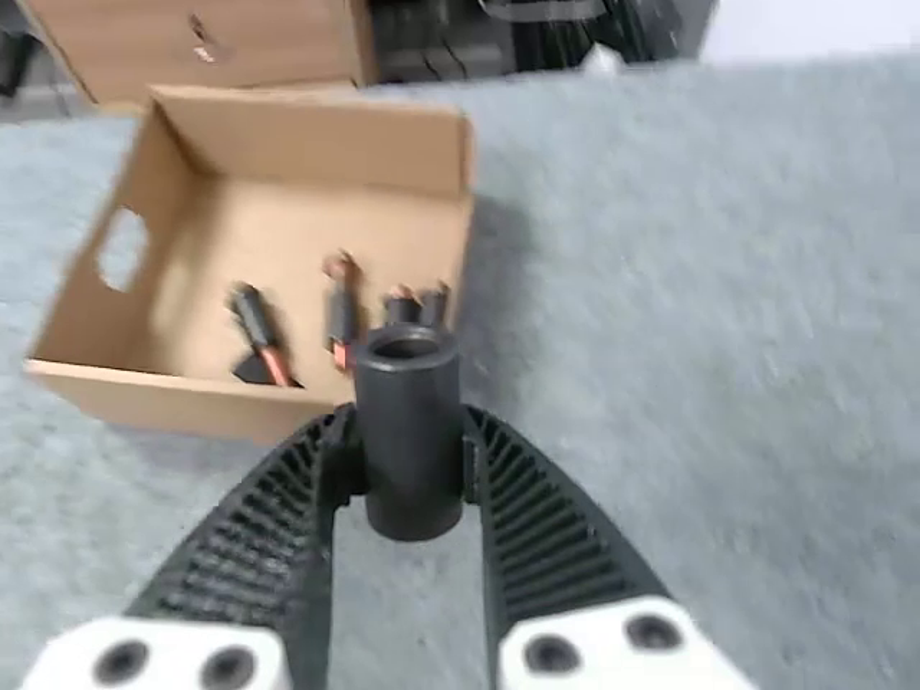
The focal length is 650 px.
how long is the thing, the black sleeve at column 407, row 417 I make the black sleeve at column 407, row 417 about 0.044 meters.
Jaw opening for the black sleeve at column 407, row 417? Best guess: 0.020 meters.
